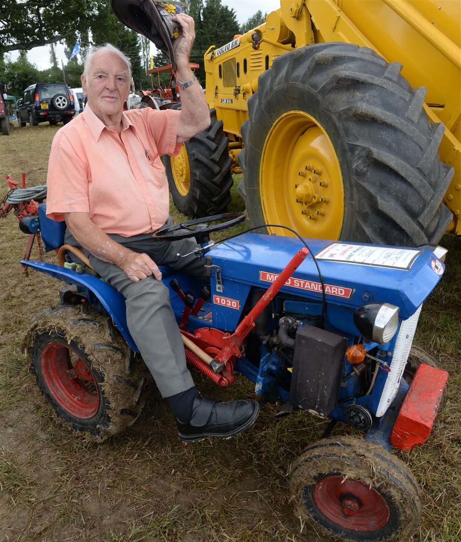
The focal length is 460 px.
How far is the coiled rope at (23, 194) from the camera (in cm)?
270.9
